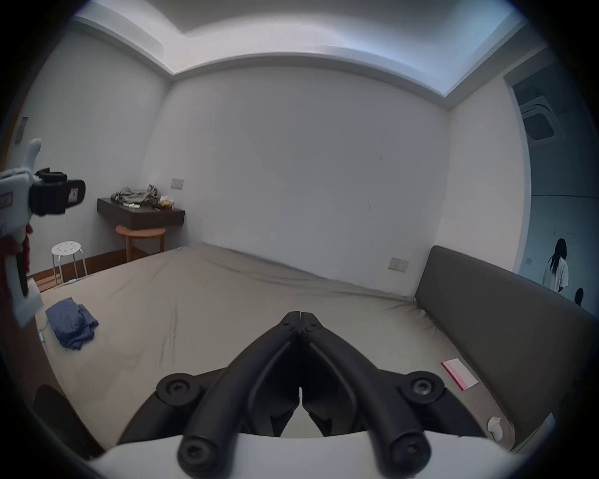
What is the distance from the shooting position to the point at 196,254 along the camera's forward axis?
120.2 cm

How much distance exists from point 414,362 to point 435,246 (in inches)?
39.83

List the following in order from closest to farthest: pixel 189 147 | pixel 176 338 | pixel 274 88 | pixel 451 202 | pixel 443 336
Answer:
pixel 176 338 < pixel 443 336 < pixel 451 202 < pixel 274 88 < pixel 189 147

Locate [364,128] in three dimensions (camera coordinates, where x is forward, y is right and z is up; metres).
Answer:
(1.207, 0.532, 0.911)

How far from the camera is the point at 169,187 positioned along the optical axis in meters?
1.507

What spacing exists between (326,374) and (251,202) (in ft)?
4.770

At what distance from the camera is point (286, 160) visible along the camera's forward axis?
132.5 centimetres

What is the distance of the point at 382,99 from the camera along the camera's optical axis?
113.3cm

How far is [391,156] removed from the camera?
3.994 ft

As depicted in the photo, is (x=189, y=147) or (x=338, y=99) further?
(x=189, y=147)

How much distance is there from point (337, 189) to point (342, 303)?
2.716ft

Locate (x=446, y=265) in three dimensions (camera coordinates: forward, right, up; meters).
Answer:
(0.987, 1.060, -0.185)

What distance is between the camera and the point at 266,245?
1.451 metres

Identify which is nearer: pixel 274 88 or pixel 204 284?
pixel 204 284

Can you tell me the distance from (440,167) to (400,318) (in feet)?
4.299

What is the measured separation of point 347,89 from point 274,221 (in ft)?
4.457

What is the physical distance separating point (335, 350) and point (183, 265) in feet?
3.880

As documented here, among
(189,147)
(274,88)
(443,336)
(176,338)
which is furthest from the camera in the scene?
(189,147)

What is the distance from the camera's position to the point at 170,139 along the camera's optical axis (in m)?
1.424

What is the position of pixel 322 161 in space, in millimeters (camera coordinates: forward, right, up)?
(1292, 182, 616)

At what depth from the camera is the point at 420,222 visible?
1.264 m

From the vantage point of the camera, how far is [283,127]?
1.282m

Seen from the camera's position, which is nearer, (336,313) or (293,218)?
(336,313)
